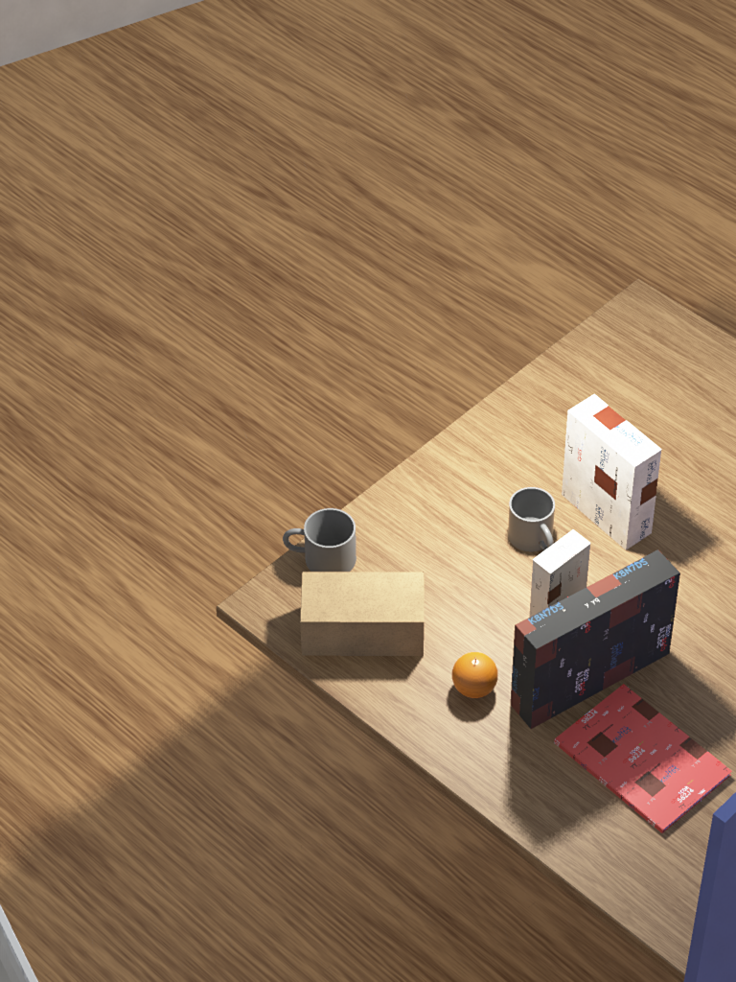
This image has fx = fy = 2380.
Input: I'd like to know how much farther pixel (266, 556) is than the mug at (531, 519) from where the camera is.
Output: about 2.8 ft
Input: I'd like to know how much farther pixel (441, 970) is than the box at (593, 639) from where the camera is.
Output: about 1.9 ft
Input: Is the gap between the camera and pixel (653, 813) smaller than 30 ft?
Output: yep
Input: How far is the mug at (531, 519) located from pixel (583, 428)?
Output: about 0.7 ft
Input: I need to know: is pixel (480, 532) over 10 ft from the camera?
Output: yep
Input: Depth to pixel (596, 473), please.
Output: about 12.9 ft
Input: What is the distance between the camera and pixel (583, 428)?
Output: about 12.8 ft
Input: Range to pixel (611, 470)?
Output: about 12.8 ft
